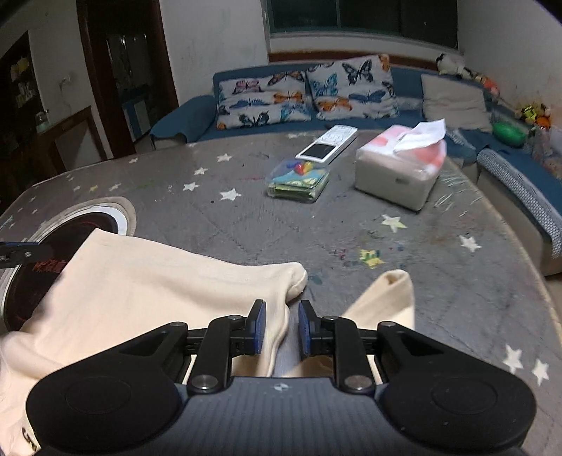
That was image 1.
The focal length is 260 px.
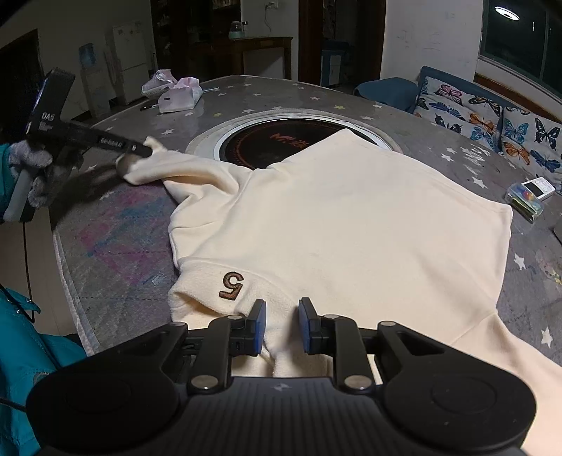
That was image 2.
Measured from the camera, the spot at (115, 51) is 2456 mm away.
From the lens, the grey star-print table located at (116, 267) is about 204 mm away.
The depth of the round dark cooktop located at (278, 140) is 374 mm.
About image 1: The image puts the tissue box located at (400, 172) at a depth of 247 mm.
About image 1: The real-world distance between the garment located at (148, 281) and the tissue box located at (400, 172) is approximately 272 mm.
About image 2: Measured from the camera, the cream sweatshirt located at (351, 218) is 236 mm away.
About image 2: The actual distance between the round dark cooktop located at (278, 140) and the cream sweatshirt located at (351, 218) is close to 202 mm.
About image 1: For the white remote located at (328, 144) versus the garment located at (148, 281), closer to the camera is the garment.
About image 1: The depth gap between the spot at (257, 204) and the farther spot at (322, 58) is 1418 mm.
